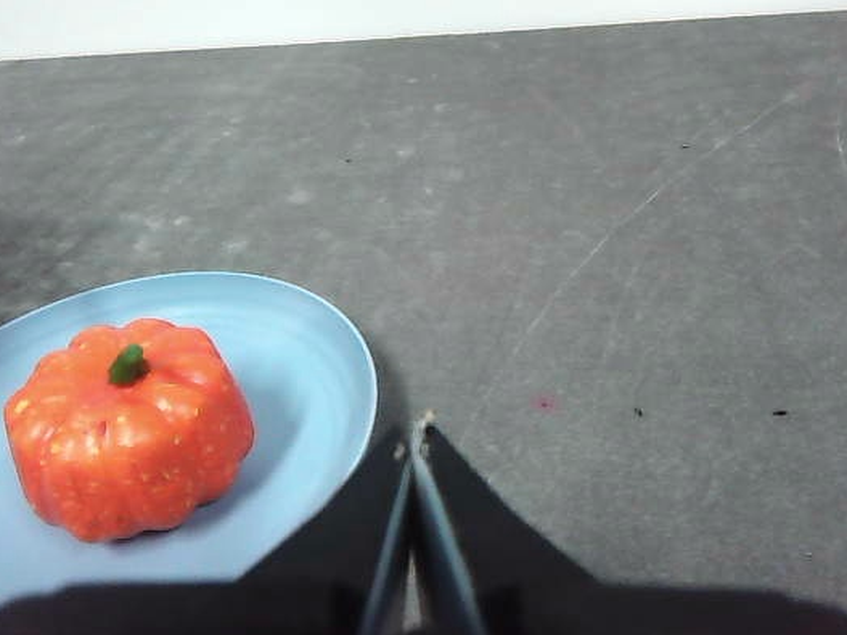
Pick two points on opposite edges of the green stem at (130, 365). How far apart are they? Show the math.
Actual size ≈ 1.3 cm
Endpoints: (113, 383), (142, 354)
Apparent size = √((142 − 113)² + (383 − 354)²) = 41 px
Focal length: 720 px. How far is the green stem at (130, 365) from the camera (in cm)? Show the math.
Distance from the camera = focal length × actual size / apparent size = 720 × 1.3 / 41 = 22.8 cm
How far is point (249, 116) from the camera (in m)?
0.593
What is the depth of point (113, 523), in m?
0.236
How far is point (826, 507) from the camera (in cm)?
24.6
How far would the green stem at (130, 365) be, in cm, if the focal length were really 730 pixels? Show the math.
Distance from the camera = focal length × actual size / apparent size = 730 × 1.3 / 41 = 23.1 cm
